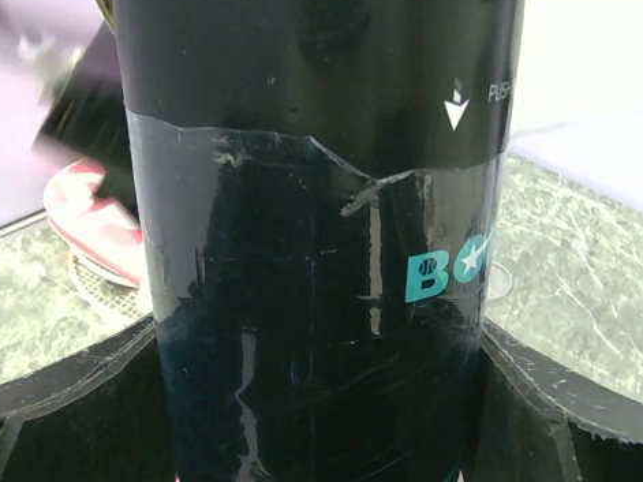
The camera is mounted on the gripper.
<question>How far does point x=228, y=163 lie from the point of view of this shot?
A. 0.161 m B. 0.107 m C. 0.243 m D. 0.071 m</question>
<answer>D.</answer>
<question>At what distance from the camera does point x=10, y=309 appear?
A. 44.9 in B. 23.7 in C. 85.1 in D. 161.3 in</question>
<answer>B.</answer>
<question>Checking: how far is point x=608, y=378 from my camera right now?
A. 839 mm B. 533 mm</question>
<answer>B.</answer>
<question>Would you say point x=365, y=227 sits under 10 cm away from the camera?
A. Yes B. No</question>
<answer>A.</answer>
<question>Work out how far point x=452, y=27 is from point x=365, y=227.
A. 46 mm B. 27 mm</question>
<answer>B.</answer>
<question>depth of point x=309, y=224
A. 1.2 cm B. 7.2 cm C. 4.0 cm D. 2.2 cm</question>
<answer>B.</answer>
